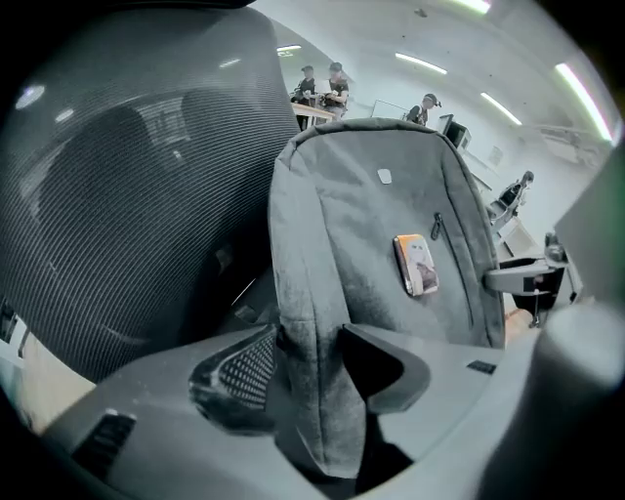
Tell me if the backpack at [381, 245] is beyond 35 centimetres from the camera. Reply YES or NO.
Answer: NO
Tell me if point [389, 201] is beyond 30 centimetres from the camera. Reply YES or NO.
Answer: NO
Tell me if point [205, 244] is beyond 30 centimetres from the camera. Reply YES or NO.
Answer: NO
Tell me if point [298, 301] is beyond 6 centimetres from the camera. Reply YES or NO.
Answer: YES
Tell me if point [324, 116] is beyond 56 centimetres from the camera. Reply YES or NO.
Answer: YES
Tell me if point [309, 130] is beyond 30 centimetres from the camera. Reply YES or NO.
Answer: NO
